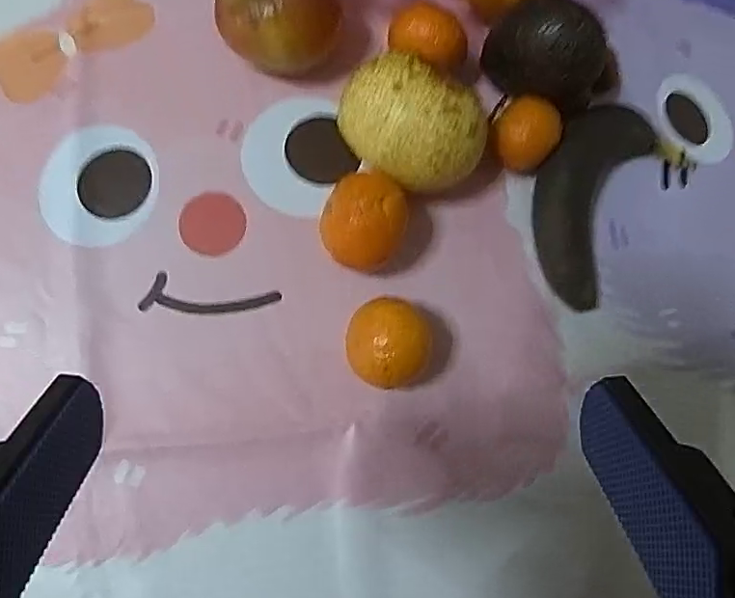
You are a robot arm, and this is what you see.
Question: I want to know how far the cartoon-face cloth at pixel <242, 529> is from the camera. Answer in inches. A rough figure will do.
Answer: 10 inches

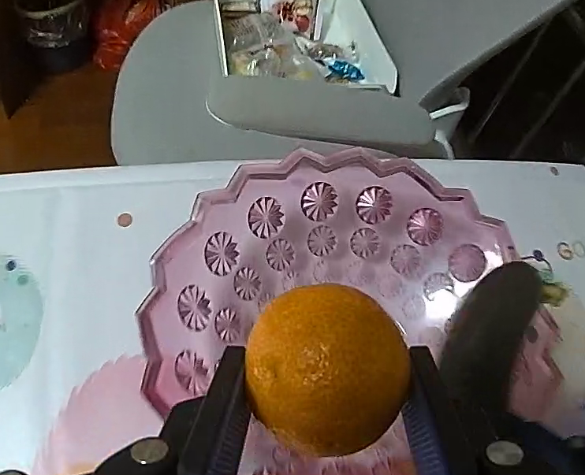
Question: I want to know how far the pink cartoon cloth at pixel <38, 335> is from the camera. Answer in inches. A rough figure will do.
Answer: 12 inches

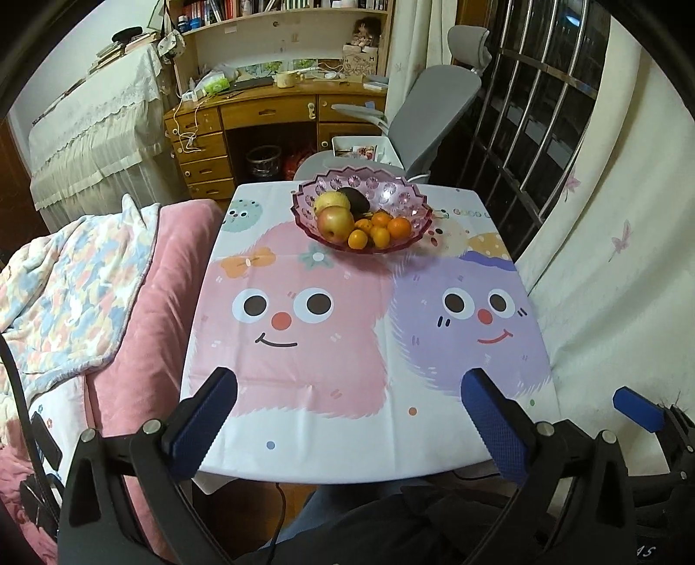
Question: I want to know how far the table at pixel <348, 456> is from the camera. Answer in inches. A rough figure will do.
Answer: 13 inches

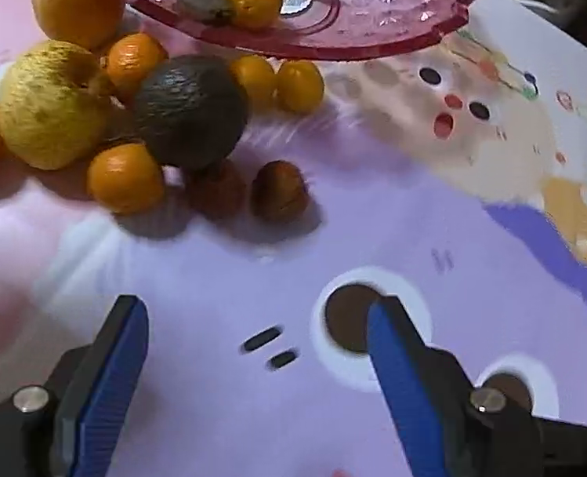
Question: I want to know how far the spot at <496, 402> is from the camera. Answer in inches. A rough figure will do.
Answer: 3 inches

